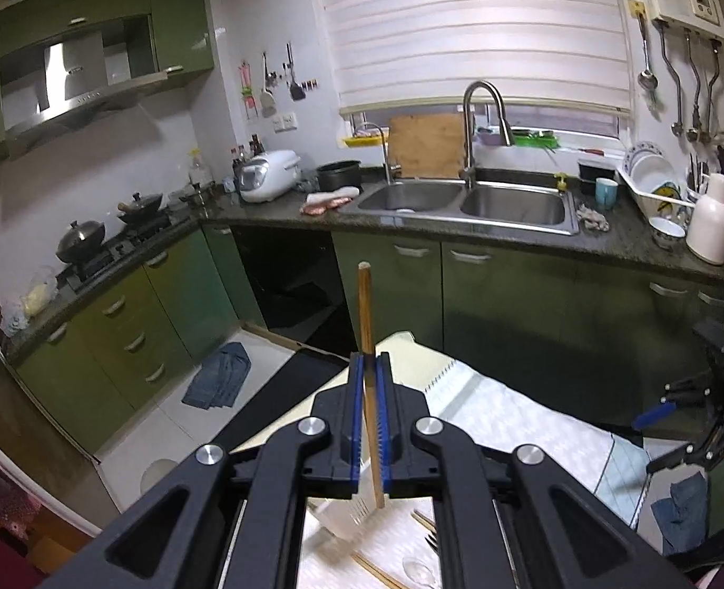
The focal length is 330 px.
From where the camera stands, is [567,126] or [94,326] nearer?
[567,126]

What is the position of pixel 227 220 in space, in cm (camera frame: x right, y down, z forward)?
(-62.9, -34.2, 139.4)

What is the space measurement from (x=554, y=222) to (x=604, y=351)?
1.443ft

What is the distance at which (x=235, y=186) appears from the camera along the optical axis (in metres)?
1.764

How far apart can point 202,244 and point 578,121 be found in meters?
1.913

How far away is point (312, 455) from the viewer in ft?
0.249

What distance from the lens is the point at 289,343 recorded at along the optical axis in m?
1.757

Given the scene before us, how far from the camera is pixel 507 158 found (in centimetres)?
116.4

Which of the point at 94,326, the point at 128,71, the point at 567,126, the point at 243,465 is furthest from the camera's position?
the point at 128,71

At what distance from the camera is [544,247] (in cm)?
74.4

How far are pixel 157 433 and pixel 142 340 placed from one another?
0.490 metres

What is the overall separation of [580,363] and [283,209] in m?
1.276

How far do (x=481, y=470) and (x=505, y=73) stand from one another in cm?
144.3

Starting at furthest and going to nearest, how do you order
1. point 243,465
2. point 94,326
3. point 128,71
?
point 128,71 > point 94,326 > point 243,465

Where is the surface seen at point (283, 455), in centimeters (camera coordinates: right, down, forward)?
(-1.9, 3.9, 7.0)

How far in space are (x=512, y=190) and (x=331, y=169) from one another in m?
0.789

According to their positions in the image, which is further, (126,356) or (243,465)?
(126,356)

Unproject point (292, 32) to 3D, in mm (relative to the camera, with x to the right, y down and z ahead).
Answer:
(-374, -1358, 1252)

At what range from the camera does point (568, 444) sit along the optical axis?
38.7 cm

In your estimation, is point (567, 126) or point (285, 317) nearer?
point (567, 126)

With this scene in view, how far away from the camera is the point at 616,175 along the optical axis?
871 millimetres

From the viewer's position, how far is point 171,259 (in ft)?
4.722

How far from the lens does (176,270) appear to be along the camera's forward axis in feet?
4.850
